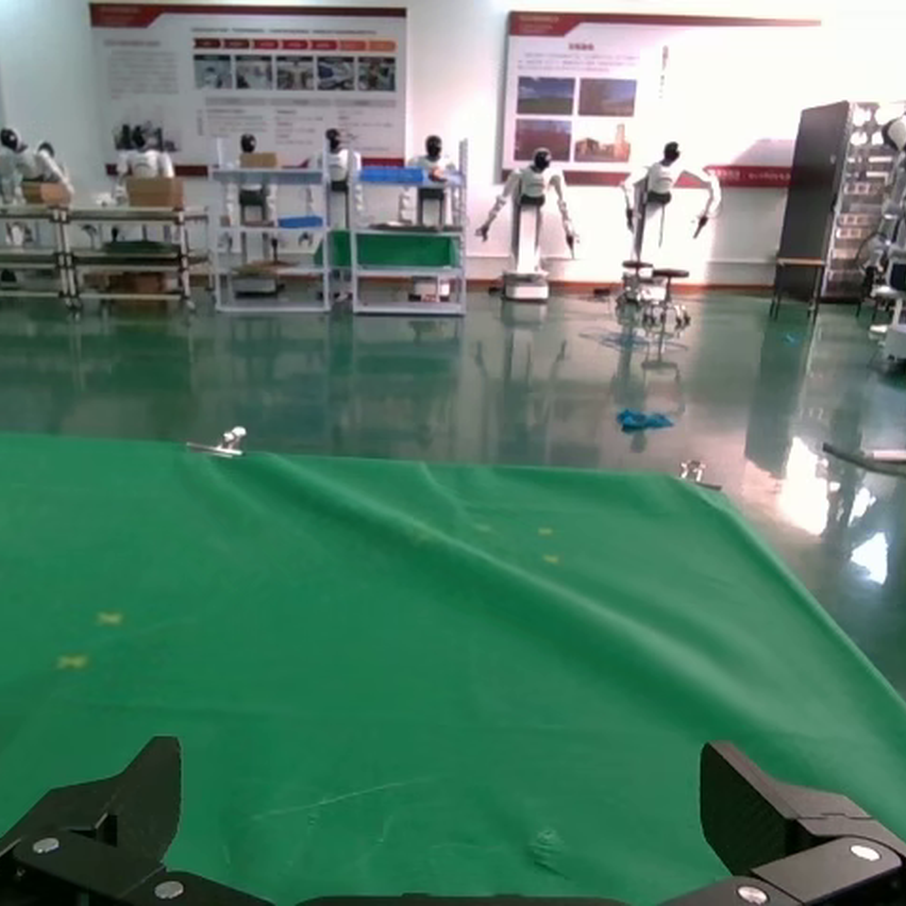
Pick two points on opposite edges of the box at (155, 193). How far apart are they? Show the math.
Real span: about 35.0 cm
Opposite edges: (127, 193), (182, 193)
Span in the image = 182 - 127 = 55 px
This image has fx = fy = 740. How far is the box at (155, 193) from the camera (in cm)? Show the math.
Depth = focal length * real span / span in the image = 740 * 35.0 / 55 = 470.9 cm
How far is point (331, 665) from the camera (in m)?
0.486
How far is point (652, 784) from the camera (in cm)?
39.9
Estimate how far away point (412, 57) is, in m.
5.137
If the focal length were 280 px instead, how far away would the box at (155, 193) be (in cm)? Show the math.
Depth = focal length * real span / span in the image = 280 * 35.0 / 55 = 178.2 cm
